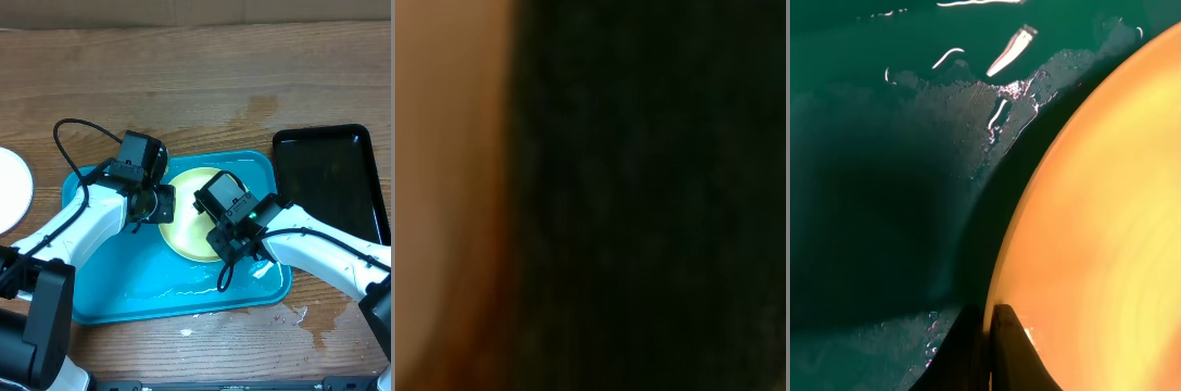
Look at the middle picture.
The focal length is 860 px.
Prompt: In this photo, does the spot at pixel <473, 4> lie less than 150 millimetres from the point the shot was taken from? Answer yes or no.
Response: yes

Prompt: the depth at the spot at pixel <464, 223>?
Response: The depth is 98 millimetres.

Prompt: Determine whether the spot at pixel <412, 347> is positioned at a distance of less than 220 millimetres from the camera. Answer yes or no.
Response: yes

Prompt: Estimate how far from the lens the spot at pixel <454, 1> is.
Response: 97 millimetres, roughly.

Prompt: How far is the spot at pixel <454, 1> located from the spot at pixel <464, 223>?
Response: approx 25 millimetres

